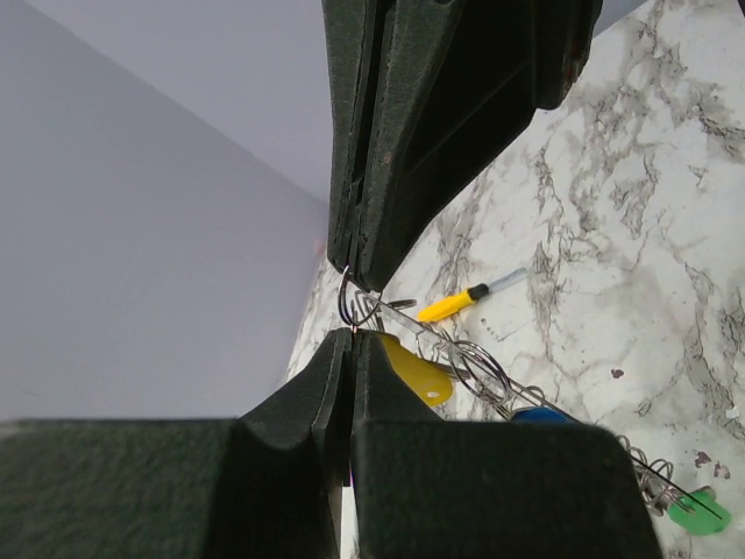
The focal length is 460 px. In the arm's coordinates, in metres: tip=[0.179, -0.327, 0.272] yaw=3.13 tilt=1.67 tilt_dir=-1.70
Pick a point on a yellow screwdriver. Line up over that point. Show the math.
Yellow screwdriver: pixel (446, 308)
Where the gripper would land: (696, 535)
Offset right in the image ~ -0.128 m
Offset up in the image ~ 0.271 m
Image right, in the arm's axes = (cos(yaw), sin(yaw)) = (cos(3.13), sin(3.13)) = (-1.000, 0.012)
Image up, in the arm's axes = (-sin(yaw), cos(yaw)) = (-0.012, -1.000)
Move = offset right * image right + offset up * image up = -0.128 * (-1.000, 0.012) + 0.271 * (-0.012, -1.000) = (0.125, -0.273) m
New position = tip + move = (0.179, -0.327) + (0.125, -0.273) = (0.304, -0.600) m
Length of the move = sqrt(0.125**2 + (-0.273)**2) = 0.300 m
Already lined up (within 0.02 m)? 0.300 >= 0.02, so no
